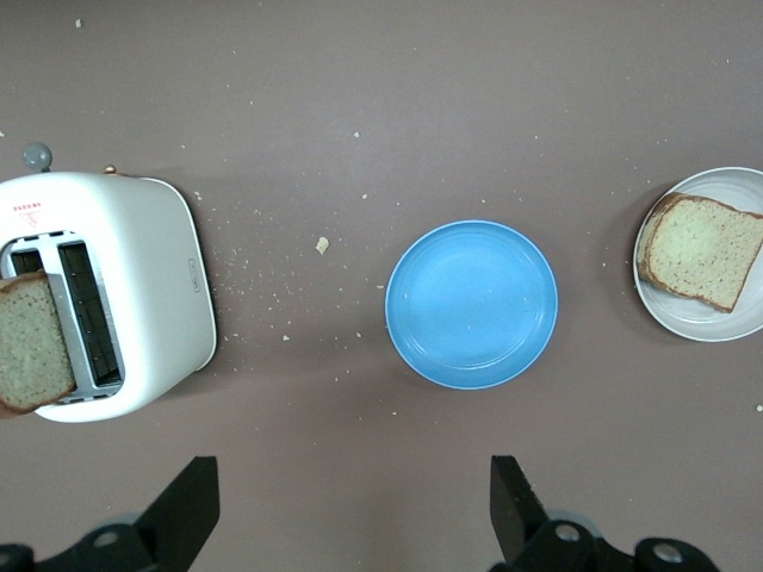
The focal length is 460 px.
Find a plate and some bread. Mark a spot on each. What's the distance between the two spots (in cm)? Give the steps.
Plate: at (472, 300), depth: about 54.7 cm
Bread: at (698, 249), depth: about 51.2 cm
Gap in the image plane: about 25.3 cm
Depth gap = 54.7 - 51.2 = 3.5 cm
Total distance = sqrt(gap in the image plane^2 + depth gap^2) = sqrt(25.3^2 + 3.5^2) = 25.5 cm
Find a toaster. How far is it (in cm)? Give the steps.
Pixel: (112, 238)
Edges: (80, 173), (134, 410)
Size in pixels = sqrt((134 - 80)^2 + (410 - 173)^2) = 243 px
True size: about 21.1 cm
Depth = focal length * true size / size in pixels = 460 * 21.1 / 243 = 39.9 cm
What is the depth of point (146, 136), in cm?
52.6
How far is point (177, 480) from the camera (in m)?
0.13
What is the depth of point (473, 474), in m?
0.59
